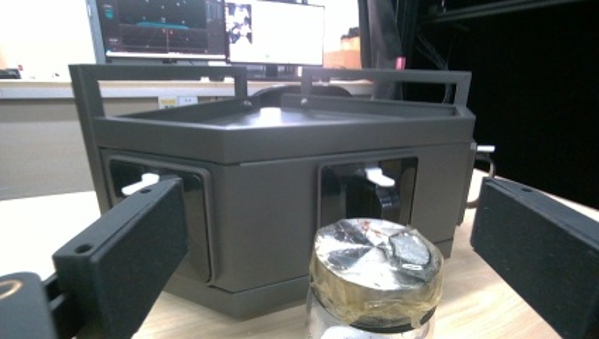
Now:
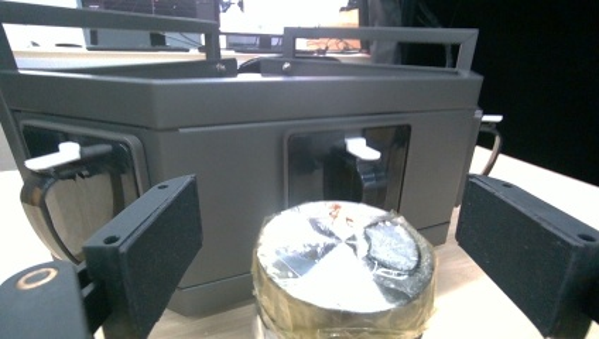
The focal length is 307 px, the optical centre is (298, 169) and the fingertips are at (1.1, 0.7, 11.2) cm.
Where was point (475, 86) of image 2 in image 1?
[470, 124]
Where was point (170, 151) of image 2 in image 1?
[233, 181]
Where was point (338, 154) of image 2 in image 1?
[359, 181]
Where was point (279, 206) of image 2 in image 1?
[313, 223]
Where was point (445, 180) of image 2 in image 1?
[448, 202]
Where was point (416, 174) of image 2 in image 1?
[422, 197]
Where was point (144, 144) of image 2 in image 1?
[212, 175]
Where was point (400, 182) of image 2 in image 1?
[410, 204]
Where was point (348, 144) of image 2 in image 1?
[368, 174]
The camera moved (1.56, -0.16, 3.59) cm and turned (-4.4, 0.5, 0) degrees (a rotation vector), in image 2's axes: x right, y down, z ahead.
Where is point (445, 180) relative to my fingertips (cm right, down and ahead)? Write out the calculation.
Same point in image 1: (448, 202)
Lens distortion: small
Corrected for the turn = (448, 202) rotated by (4.4, -0.5, 0) degrees = (444, 178)
Shift in y = 178 - 180 = -2 px, too small to triangulate
Depth by eye ≈ 23.2 cm
Right of the camera = (x - centre x) · depth / focal length = (445 - 298) · 23.2 / 307 = 11.1 cm
Down from the camera = (y - centre y) · depth / focal length = (180 - 169) · 23.2 / 307 = 0.8 cm
From the fingertips = (right, down, depth) - fingertips = (11.1, 0.8, 23.2) - (1.1, 0.7, 11.2) = (10.0, 0.1, 12.0) cm
Between the fingers? no
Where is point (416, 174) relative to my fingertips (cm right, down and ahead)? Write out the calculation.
Same point in image 1: (422, 197)
Lens distortion: small
Corrected for the turn = (422, 197) rotated by (4.4, -0.5, 0) degrees = (418, 173)
Shift in x = 418 - 416 = 2 px, too small to triangulate
Depth by eye ≈ 21.6 cm
Right of the camera = (x - centre x) · depth / focal length = (416 - 298) · 21.6 / 307 = 8.3 cm
Down from the camera = (y - centre y) · depth / focal length = (174 - 169) · 21.6 / 307 = 0.4 cm
From the fingertips = (right, down, depth) - fingertips = (8.3, 0.4, 21.6) - (1.1, 0.7, 11.2) = (7.2, -0.3, 10.4) cm
Between the fingers? no
